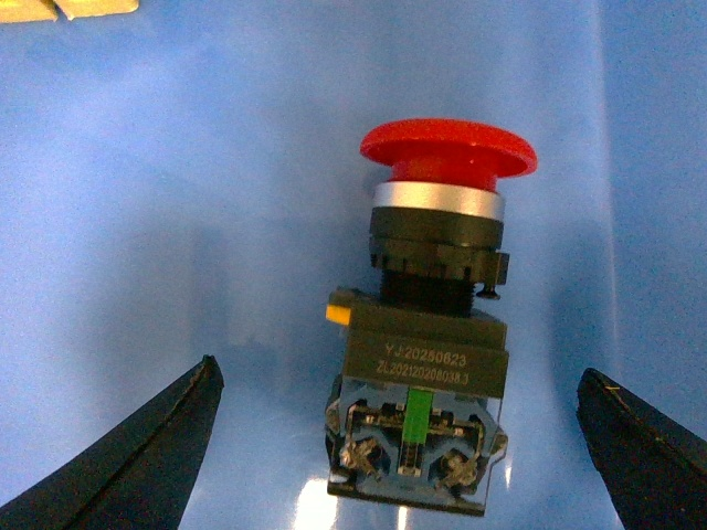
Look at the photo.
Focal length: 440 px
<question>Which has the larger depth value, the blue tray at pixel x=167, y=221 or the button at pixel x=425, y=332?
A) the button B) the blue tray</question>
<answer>B) the blue tray</answer>
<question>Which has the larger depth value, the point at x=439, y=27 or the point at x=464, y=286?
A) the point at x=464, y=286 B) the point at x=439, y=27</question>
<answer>B) the point at x=439, y=27</answer>
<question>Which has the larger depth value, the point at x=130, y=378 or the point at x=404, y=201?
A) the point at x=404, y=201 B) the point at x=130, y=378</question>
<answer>B) the point at x=130, y=378</answer>
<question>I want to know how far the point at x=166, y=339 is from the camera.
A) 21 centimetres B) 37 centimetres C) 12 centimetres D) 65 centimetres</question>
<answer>C) 12 centimetres</answer>
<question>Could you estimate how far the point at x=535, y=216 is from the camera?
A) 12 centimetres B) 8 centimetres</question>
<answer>A) 12 centimetres</answer>
